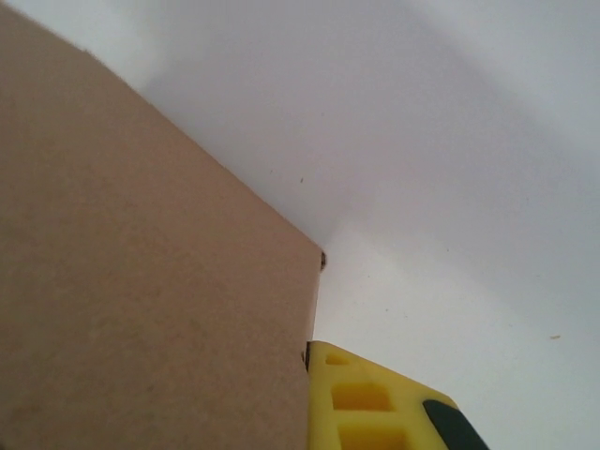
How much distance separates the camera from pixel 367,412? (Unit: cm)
~6.1 centimeters.
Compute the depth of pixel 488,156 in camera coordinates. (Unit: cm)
~22.1 centimeters.
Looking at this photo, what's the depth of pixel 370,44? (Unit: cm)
~22.4 centimeters.
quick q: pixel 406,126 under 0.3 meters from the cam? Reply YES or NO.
YES.
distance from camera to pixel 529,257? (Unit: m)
~0.219 meters.
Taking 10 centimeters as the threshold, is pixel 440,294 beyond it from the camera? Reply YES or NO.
YES.
